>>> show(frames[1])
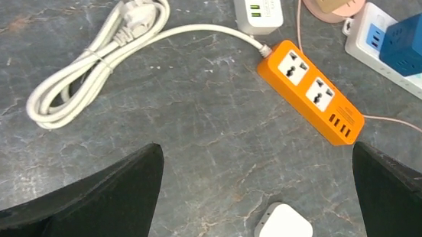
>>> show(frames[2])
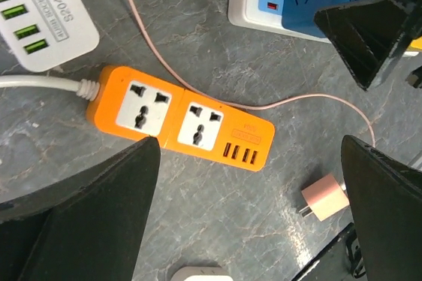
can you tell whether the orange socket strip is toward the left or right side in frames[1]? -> right
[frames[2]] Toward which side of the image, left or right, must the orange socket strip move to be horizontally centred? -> right
